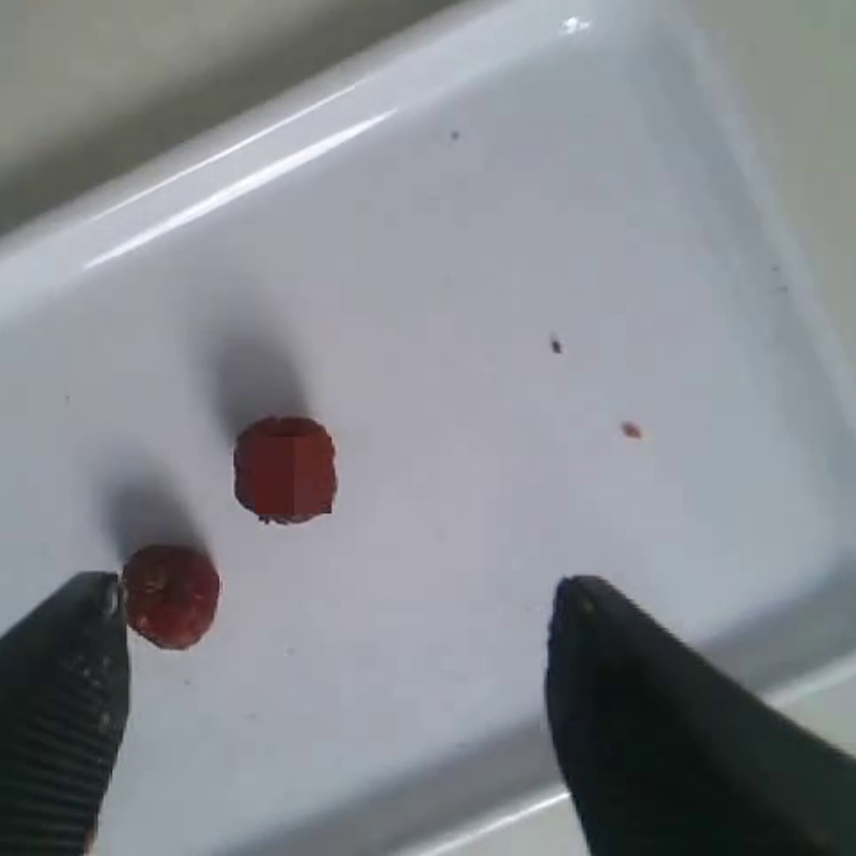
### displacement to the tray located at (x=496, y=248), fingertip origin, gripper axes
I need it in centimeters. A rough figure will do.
Right 4 cm, up 3 cm, forward 12 cm.

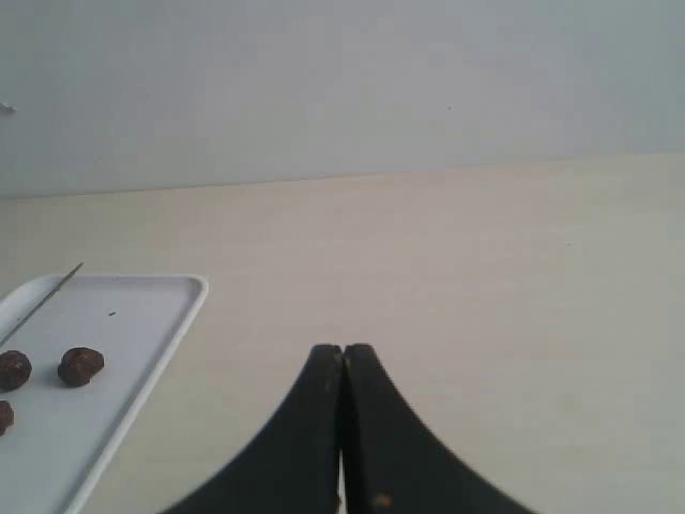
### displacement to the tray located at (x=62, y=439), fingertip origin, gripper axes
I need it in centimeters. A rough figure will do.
Left 18 cm, down 18 cm, forward 19 cm.

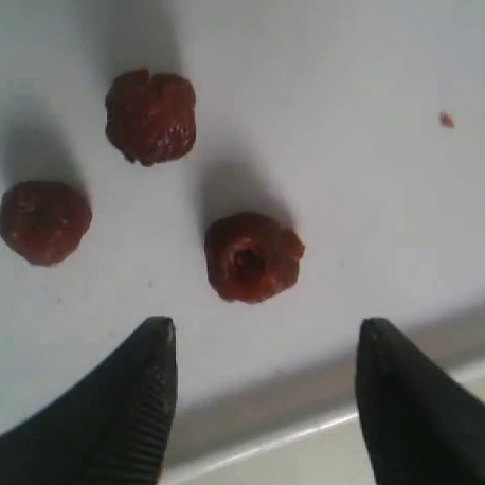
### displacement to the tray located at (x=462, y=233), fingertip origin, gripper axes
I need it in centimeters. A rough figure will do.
Right 7 cm, up 0 cm, forward 6 cm.

